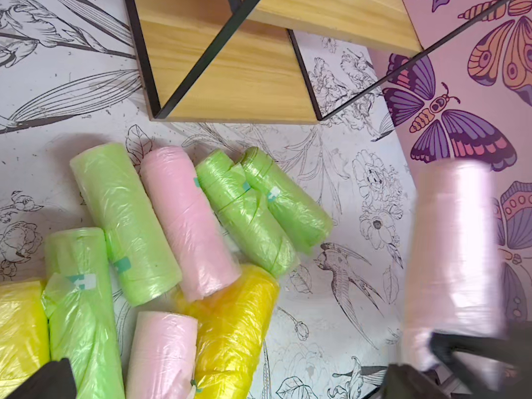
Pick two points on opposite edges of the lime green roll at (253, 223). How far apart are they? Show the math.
Physical span ≈ 14.5 cm
Opposite edges: (205, 158), (289, 271)
Span in the image = √((289 - 205)² + (271 - 158)²) = 141 px
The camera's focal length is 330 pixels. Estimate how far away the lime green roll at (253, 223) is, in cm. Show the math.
Distance = focal length · physical span / span in the image = 330 · 14.5 / 141 = 33.9 cm
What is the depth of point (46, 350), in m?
0.230
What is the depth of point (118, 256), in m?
0.276
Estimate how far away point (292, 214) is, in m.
0.393
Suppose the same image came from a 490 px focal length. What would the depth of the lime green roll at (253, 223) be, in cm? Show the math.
Distance = focal length · physical span / span in the image = 490 · 14.5 / 141 = 50.4 cm
